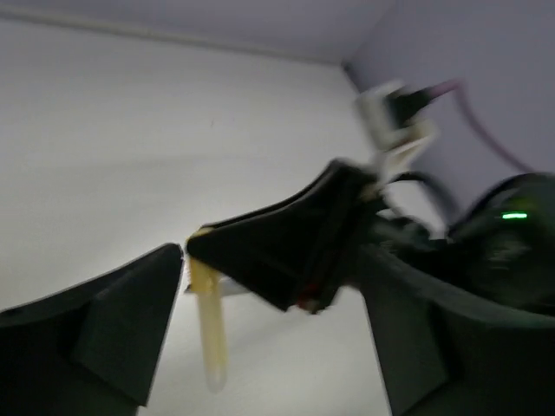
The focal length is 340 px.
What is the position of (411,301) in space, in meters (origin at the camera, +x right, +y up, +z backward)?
(0.035, -0.024, -0.091)

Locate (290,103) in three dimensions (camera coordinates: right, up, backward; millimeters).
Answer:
(21, 232, -719)

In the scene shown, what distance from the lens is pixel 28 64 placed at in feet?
1.519

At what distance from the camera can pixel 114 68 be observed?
534 millimetres

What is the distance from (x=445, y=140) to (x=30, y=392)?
2.796 feet

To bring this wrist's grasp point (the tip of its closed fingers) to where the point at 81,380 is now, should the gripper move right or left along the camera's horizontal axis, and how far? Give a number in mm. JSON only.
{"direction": "left", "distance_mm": 41}

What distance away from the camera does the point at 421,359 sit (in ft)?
0.279

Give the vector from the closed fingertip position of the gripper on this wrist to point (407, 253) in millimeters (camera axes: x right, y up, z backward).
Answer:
(84, -9, -60)

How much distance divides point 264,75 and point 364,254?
0.670m

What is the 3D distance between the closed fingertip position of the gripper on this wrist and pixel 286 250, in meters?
0.066

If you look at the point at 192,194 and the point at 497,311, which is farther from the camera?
the point at 192,194

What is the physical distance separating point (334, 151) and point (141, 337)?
63.7cm

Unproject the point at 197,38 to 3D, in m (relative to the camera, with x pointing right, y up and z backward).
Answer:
(-0.166, 0.350, -0.675)

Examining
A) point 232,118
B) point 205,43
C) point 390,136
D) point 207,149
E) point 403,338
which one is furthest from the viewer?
point 205,43

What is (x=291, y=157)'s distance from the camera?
62.9 cm

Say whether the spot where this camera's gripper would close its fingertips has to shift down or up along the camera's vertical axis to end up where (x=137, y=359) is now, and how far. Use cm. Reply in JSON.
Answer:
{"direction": "down", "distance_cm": 3.1}

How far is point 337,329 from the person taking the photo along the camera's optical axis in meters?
0.481

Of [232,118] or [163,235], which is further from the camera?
[232,118]

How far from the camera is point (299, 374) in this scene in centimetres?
41.9

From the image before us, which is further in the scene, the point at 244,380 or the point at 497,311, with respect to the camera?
the point at 244,380

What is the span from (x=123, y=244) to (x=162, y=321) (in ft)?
0.988

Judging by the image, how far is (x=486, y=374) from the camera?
0.060 metres

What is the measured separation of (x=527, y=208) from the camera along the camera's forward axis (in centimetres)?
16.2

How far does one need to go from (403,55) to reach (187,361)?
32.02 inches

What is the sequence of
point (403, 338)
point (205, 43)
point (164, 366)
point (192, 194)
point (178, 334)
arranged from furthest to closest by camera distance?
1. point (205, 43)
2. point (192, 194)
3. point (178, 334)
4. point (164, 366)
5. point (403, 338)

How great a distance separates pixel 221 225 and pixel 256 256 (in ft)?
0.114

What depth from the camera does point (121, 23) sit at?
58.7 cm
